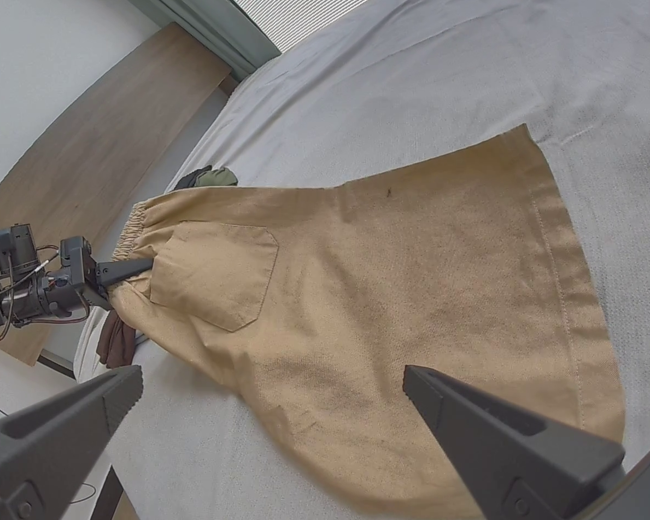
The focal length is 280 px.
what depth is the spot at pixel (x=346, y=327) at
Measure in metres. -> 0.239 m
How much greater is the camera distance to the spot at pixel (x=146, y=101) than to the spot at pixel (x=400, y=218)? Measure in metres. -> 0.604 m
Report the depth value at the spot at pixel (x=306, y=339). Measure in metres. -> 0.246 m
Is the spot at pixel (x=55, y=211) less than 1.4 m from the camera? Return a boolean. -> true
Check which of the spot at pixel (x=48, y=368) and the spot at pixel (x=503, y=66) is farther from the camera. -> the spot at pixel (x=48, y=368)
